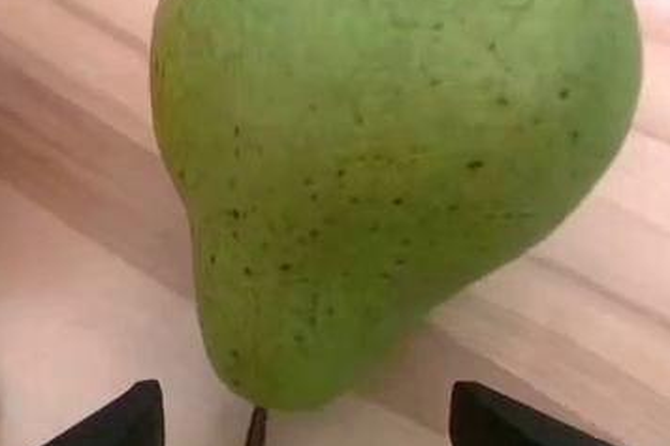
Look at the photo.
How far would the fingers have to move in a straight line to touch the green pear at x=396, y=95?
5.5 centimeters
